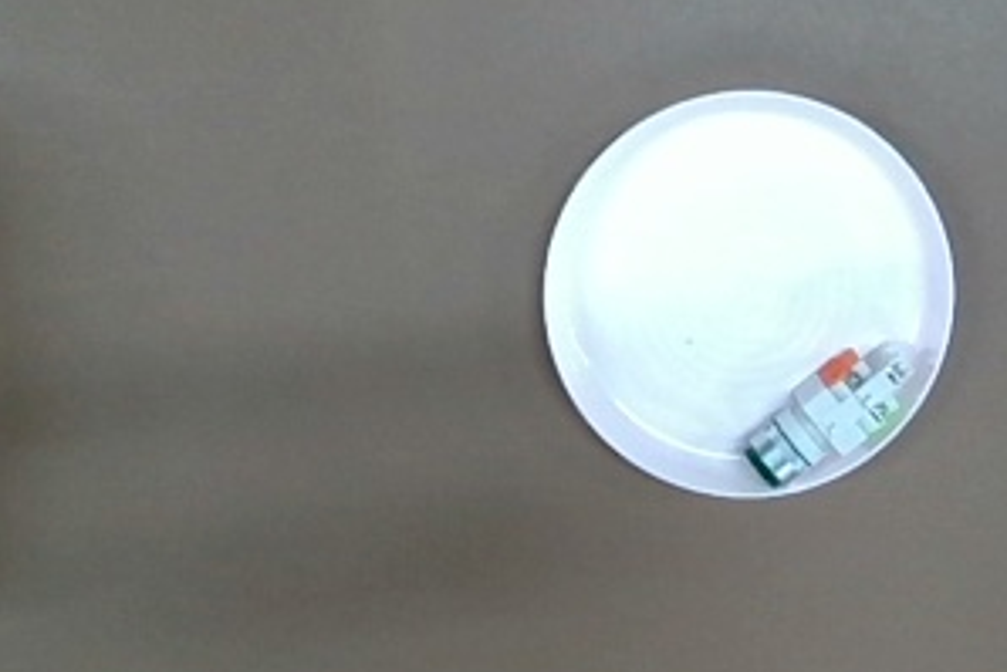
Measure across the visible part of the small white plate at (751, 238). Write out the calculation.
Physical span ≈ 18.3 cm
Edge pixels: (545, 293), (951, 293)
Span in the image = 951 − 545 = 406 px
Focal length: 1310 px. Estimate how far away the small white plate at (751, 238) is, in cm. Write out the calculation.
Distance from the camera = focal length × physical span ÷ span in the image = 1310 × 18.3 ÷ 406 = 59.0 cm
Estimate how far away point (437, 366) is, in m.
0.61
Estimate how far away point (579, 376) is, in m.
0.60
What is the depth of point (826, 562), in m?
0.62
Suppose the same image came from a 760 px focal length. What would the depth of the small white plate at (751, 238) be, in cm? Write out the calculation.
Distance from the camera = focal length × physical span ÷ span in the image = 760 × 18.3 ÷ 406 = 34.3 cm
